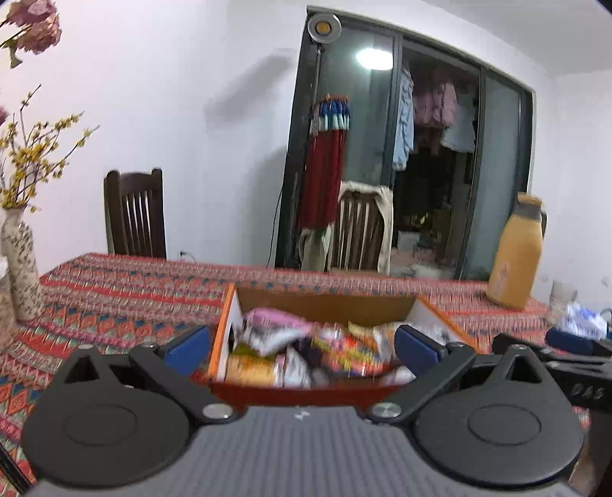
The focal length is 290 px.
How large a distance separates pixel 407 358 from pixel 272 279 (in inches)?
22.40

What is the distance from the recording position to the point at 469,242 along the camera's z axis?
92.04 inches

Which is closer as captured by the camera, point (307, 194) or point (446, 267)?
point (307, 194)

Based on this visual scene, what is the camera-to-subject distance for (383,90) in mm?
1964

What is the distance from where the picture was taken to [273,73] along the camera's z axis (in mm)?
1716

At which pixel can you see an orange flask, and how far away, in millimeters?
(514, 256), 626 millimeters

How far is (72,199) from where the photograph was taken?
1.838 feet

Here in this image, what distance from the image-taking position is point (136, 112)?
823mm

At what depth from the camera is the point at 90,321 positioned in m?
0.36

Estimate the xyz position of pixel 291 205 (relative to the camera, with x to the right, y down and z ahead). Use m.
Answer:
(-0.096, -0.276, 1.850)

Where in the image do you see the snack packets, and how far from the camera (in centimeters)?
(346,356), 32.9 centimeters

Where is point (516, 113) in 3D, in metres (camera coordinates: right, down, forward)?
(2.050, -1.329, 2.024)

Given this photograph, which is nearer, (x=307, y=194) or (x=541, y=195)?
(x=307, y=194)

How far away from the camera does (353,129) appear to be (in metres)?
2.03

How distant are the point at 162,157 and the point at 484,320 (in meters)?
1.34

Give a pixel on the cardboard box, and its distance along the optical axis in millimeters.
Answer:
[327, 298], 464 millimeters

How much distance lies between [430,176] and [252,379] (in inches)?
157.37

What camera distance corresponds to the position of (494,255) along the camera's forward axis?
2400 millimetres

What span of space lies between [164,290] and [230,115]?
1577mm

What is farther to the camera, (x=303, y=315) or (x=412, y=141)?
(x=412, y=141)
